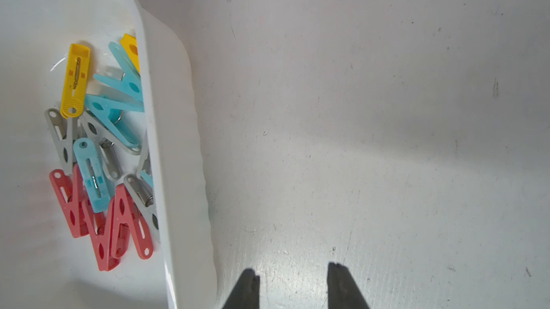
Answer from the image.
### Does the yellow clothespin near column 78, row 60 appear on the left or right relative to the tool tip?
left

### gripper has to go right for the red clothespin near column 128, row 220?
no

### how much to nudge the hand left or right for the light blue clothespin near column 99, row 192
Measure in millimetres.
left: 129 mm

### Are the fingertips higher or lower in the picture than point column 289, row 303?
higher

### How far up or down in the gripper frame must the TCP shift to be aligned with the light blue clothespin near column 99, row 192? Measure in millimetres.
down: 49 mm

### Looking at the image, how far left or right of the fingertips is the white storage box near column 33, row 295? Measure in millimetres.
left: 176 mm

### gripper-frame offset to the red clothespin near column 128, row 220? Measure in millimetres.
left: 104 mm, down: 62 mm and forward: 81 mm

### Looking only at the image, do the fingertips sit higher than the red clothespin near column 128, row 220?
no

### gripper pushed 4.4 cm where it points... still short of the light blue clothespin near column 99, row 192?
yes

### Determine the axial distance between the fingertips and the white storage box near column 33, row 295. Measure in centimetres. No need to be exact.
6 cm

